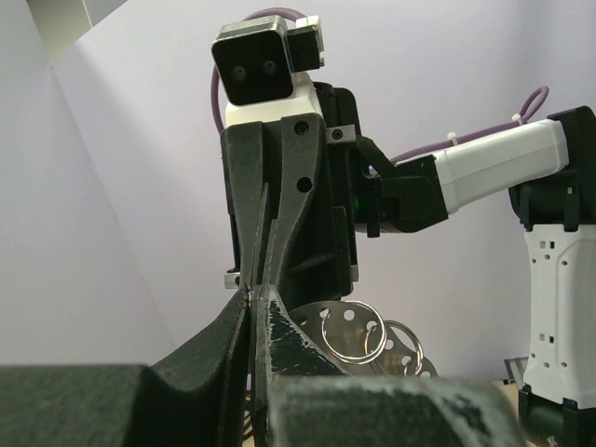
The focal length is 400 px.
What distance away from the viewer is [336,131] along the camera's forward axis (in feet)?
0.747

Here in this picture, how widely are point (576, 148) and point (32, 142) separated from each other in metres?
0.925

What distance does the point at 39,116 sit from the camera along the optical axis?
2.741ft

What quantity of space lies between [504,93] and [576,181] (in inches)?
12.57

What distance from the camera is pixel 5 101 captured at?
0.774m

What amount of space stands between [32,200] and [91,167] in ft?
0.616

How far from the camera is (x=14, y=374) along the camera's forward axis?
3.2 cm

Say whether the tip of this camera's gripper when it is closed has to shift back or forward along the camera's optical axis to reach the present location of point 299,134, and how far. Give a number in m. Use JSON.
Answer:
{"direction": "forward", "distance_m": 0.059}

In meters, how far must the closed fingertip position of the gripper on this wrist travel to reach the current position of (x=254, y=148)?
0.089

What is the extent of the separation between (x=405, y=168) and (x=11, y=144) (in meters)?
0.792

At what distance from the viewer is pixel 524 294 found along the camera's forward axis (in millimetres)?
735

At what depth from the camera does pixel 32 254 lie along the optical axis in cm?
73.6

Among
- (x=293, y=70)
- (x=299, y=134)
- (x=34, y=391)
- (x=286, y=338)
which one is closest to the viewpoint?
(x=34, y=391)

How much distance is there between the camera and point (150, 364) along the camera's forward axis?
920 mm

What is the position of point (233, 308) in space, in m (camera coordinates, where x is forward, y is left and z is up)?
(0.118, 0.019, -0.025)

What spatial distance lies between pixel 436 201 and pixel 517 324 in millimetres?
555

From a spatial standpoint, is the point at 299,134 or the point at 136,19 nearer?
the point at 299,134

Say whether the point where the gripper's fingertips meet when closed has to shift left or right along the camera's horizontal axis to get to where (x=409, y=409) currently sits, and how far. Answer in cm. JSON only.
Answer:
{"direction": "right", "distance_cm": 2.4}

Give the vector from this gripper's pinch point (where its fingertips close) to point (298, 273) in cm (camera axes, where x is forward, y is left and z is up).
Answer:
(4.2, -1.5, 0.2)

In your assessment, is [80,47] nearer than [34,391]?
No

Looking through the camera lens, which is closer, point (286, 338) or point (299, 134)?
point (286, 338)

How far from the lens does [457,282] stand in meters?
0.762

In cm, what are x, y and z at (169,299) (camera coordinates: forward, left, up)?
(97.6, 31.8, -18.8)

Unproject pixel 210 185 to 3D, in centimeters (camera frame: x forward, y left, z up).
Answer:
(86.4, 19.0, 8.2)

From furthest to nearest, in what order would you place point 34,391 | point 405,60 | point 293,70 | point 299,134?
point 405,60
point 293,70
point 299,134
point 34,391

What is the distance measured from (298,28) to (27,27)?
0.954m

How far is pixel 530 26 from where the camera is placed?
2.117ft
